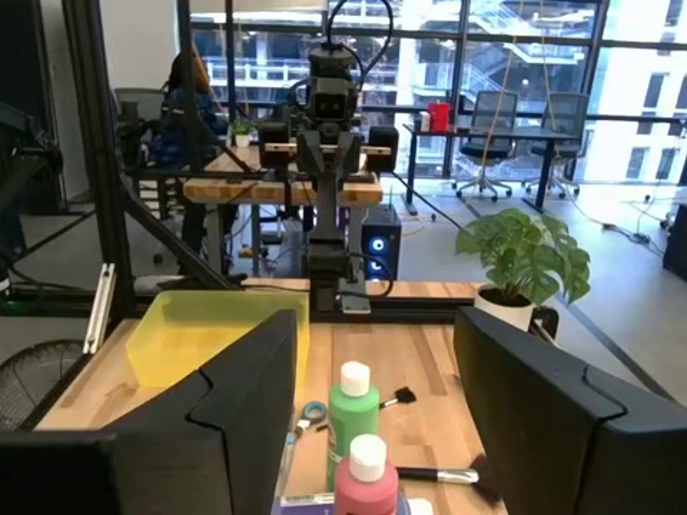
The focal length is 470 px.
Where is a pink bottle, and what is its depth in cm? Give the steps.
Position in the image: (365, 472)
Edges: (337, 474), (397, 474)
Size in pixels = 397 - 337 = 60 px
Real size: about 4.6 cm
Distance = focal length * real size / size in pixels = 470 * 4.6 / 60 = 36.0 cm
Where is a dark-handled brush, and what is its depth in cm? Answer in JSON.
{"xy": [404, 394], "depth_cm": 66.0}
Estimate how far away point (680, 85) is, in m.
4.653
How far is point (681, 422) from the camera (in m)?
0.060
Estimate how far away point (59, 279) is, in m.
2.923
